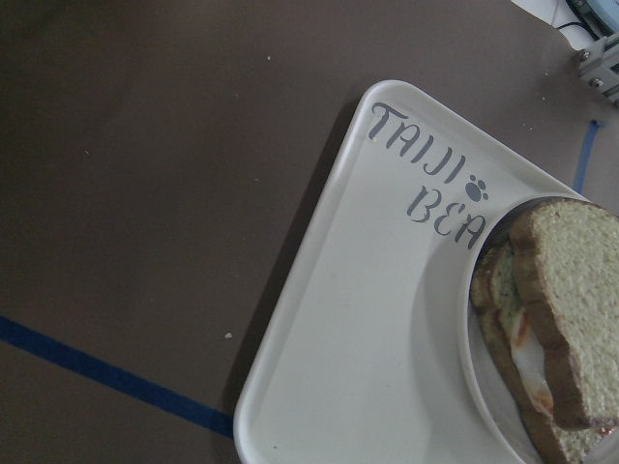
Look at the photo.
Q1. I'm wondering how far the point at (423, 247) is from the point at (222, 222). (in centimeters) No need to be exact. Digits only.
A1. 13

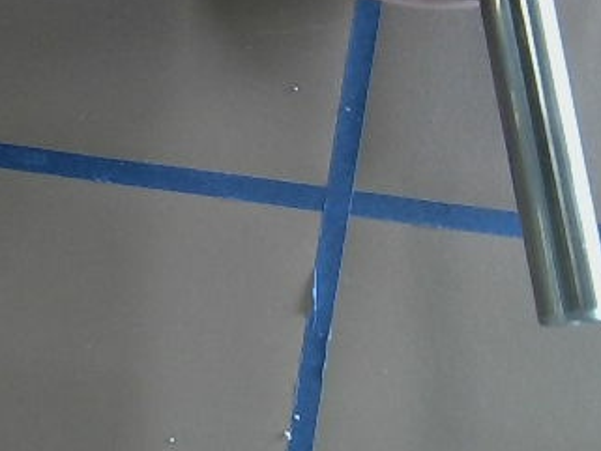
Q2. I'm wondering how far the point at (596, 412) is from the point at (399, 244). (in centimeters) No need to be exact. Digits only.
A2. 10

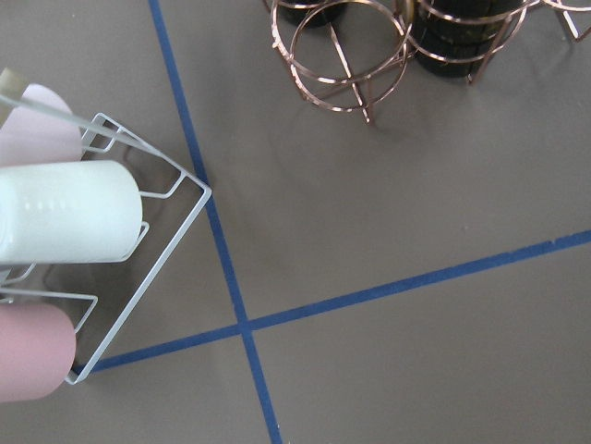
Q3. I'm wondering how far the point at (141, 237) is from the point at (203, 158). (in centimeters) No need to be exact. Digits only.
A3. 9

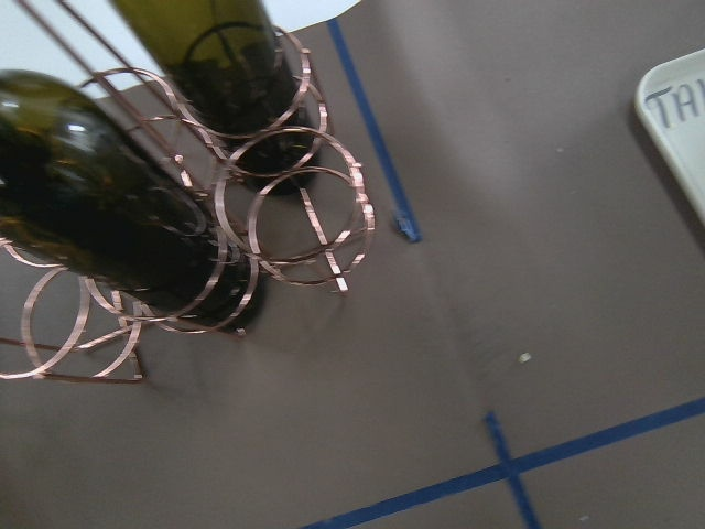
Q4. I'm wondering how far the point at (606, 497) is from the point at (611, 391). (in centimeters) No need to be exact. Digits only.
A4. 7

